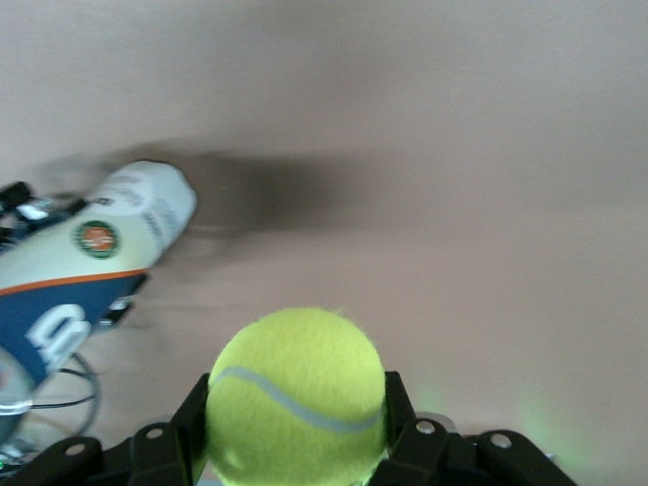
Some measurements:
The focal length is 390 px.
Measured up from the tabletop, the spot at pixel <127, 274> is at 12 cm.
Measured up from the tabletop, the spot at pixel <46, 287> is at 16 cm.
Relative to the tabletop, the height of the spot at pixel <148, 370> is 0 cm.
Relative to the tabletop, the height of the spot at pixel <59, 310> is 17 cm.
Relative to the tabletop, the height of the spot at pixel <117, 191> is 6 cm.
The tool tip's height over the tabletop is 21 cm.
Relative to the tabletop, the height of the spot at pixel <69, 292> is 16 cm.
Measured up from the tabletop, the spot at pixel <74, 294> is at 15 cm.
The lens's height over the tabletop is 30 cm.
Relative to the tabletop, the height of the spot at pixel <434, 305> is 0 cm.
